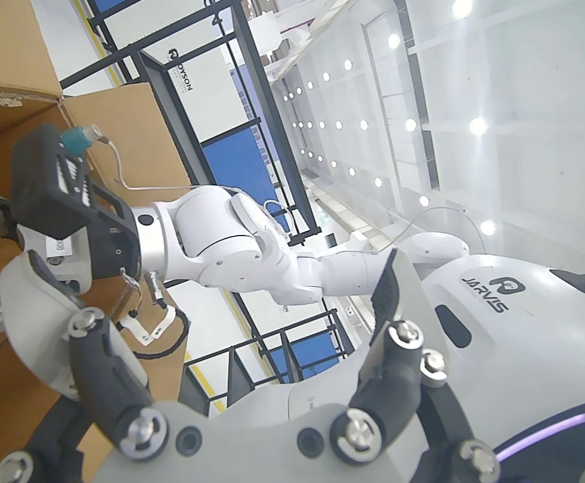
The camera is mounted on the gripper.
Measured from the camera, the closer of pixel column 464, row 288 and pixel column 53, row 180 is pixel column 53, row 180.
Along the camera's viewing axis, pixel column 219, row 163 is 10 ft out.
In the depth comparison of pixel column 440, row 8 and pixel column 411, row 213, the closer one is pixel column 440, row 8.
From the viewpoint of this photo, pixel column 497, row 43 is 13 ft away.
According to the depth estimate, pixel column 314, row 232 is 4 ft from the camera.
